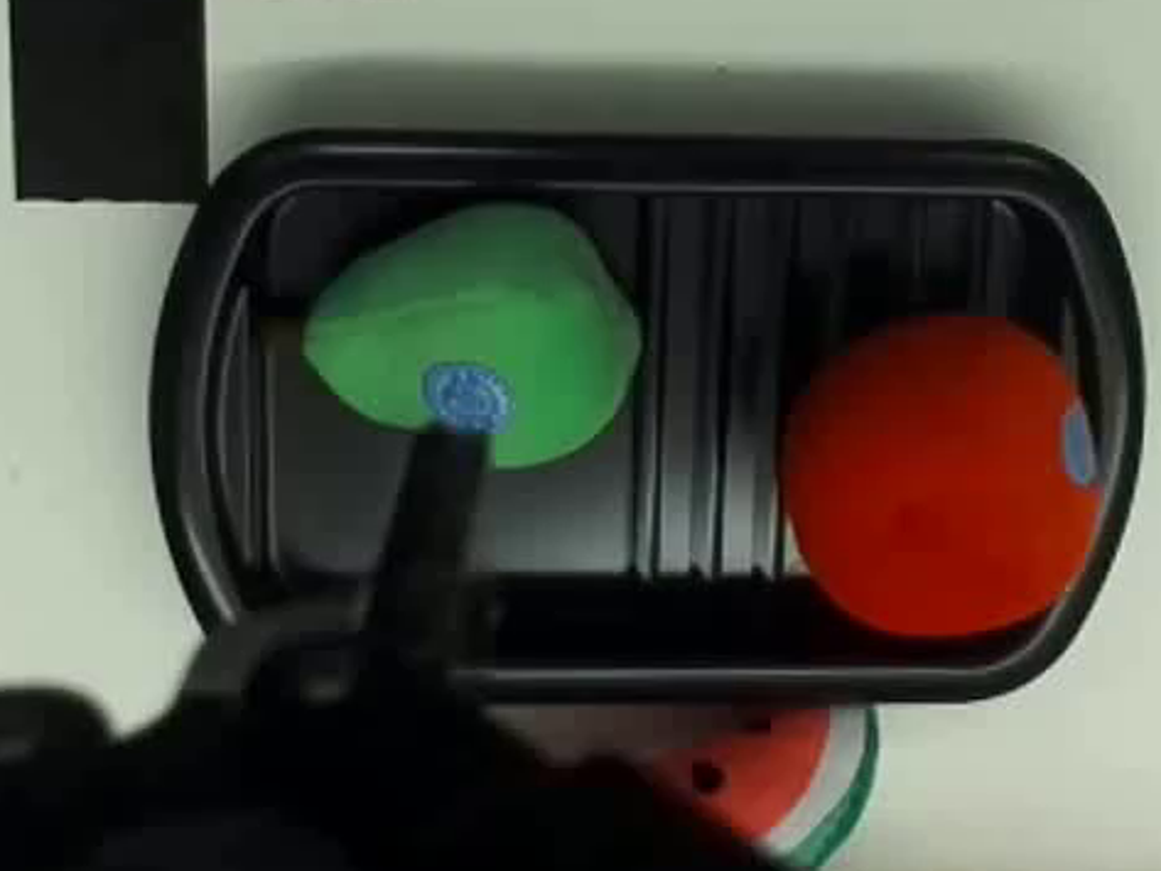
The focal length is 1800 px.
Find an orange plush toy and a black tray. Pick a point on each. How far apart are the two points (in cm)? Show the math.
Orange plush toy: at (936, 462), depth ≈ 42.4 cm
Black tray: at (781, 241), depth ≈ 48.4 cm
Difference across the image ≈ 6.1 cm
Depth difference = 48.4 − 42.4 = 6.0 cm
Distance = √(difference across the image² + depth difference²) = √(6.1² + 6.0²) = 8.6 cm
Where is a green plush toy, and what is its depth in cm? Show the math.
Pixel: (477, 339)
Edge pixels: (343, 272), (632, 377)
Apparent span = √((632 − 343)² + (377 − 272)²) = 307 px
True span ≈ 7.7 cm
Distance = focal length × true span ÷ apparent span = 1800 × 7.7 ÷ 307 = 45.1 cm
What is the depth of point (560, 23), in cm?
47.6
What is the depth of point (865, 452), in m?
0.43
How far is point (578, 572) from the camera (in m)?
0.50
